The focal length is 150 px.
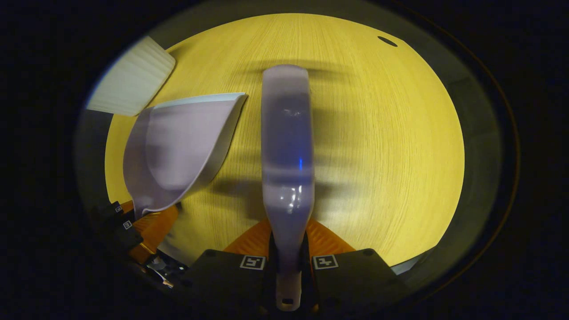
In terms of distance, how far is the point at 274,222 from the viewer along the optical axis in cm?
9.1

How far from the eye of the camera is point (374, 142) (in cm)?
13.4

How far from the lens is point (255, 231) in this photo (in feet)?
0.342

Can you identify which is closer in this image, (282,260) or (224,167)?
(282,260)

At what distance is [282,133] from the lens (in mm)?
86

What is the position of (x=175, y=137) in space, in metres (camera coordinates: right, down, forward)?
(-0.143, -0.038, 0.141)

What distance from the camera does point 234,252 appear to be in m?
0.073

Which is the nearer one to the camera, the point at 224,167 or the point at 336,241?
the point at 336,241

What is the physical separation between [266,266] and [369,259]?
5.8 centimetres

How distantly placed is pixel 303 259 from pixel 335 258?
21 mm

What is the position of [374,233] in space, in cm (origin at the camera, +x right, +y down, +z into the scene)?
(11.5, 10.3, 13.6)

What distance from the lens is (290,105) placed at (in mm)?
85

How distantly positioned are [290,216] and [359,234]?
11.9 cm

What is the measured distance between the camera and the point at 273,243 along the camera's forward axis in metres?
0.091

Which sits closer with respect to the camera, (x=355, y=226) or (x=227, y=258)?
(x=227, y=258)

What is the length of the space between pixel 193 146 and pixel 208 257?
0.136 m

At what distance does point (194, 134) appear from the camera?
0.465 ft

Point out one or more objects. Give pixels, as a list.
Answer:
- broom [286, 146]
